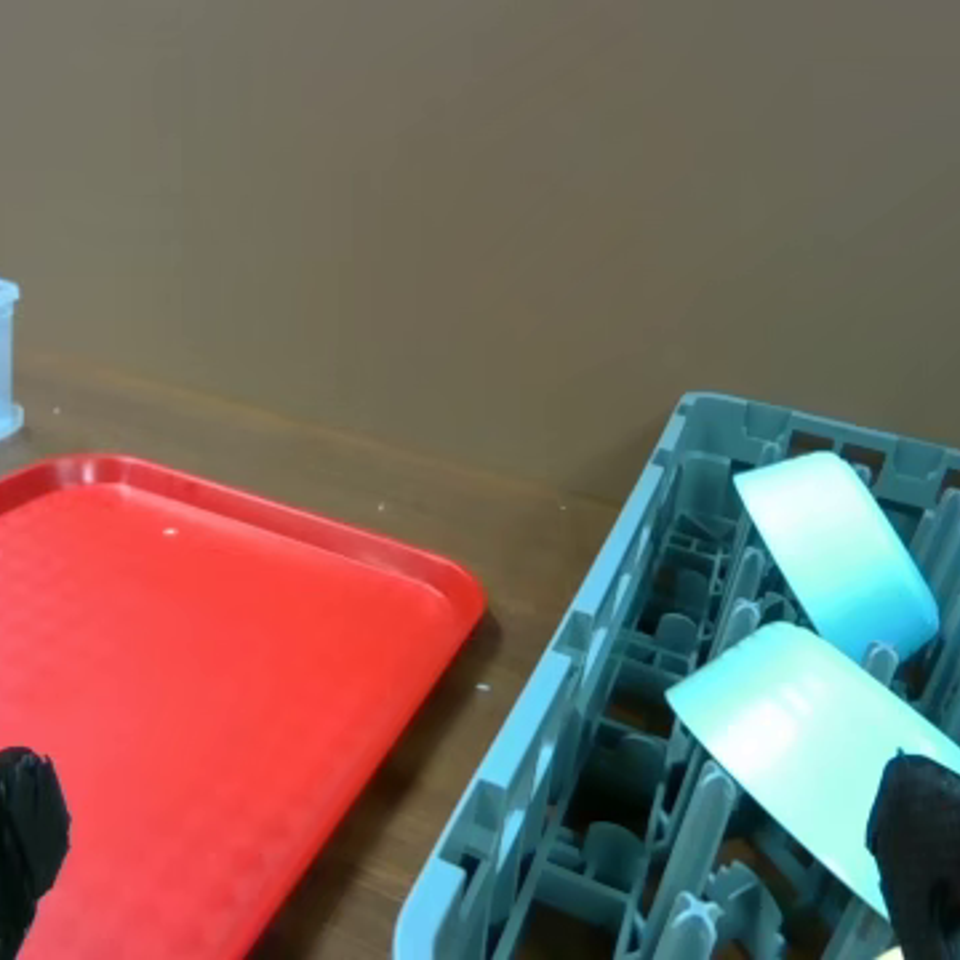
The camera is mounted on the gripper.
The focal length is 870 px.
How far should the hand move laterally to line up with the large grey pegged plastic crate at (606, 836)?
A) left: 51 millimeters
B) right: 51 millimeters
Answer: B
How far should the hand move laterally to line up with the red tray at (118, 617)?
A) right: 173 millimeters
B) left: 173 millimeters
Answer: B
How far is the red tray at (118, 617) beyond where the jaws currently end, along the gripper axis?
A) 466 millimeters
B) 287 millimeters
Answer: B
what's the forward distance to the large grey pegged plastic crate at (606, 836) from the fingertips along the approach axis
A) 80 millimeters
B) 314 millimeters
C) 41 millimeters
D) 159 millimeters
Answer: D
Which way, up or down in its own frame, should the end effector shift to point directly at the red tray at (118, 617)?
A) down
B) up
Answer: A
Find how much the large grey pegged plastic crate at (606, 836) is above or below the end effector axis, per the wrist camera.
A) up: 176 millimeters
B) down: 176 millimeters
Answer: B
